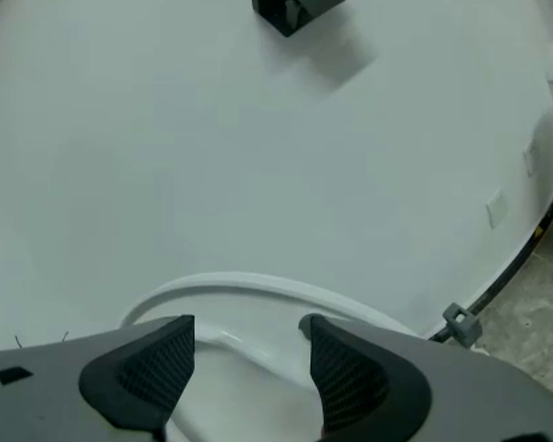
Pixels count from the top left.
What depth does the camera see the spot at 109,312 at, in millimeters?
497 millimeters

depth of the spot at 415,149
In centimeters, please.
37.0 centimeters

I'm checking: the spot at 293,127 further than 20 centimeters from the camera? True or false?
true

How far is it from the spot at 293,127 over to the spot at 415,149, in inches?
10.2 inches

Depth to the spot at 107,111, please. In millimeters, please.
334 millimeters

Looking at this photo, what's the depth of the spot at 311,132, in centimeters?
36.4 centimeters

